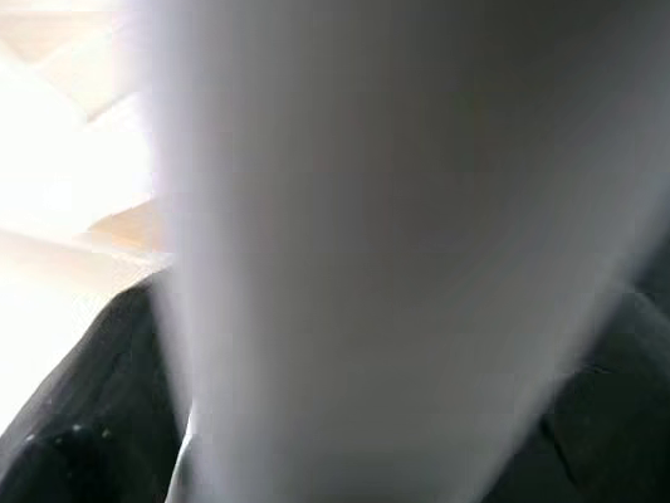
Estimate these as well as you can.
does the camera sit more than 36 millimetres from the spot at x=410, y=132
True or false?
true
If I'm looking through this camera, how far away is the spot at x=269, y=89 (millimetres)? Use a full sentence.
The range from the camera to the spot at x=269, y=89 is 46 millimetres.
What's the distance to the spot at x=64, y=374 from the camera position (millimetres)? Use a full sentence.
Relative to the camera, the spot at x=64, y=374 sits at a depth of 61 millimetres.
